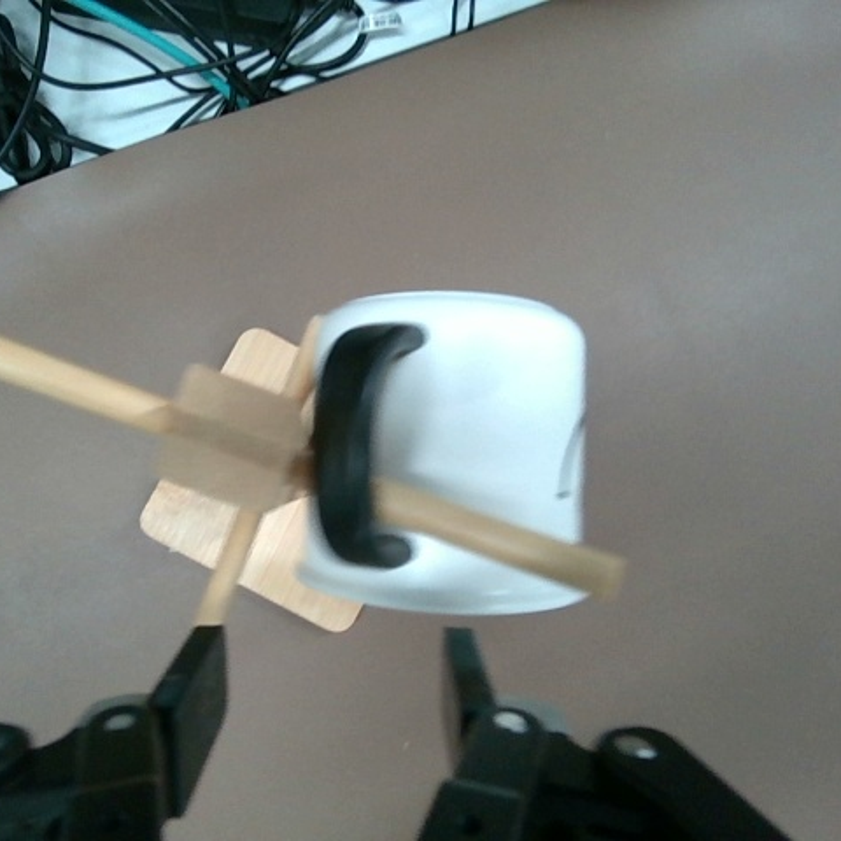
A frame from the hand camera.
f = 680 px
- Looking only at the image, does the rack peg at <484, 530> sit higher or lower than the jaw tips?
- higher
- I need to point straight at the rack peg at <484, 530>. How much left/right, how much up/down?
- 3.5 centimeters to the right; 4.0 centimeters up
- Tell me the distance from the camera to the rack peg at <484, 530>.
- 15.5 centimeters
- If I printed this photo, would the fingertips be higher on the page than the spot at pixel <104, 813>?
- yes
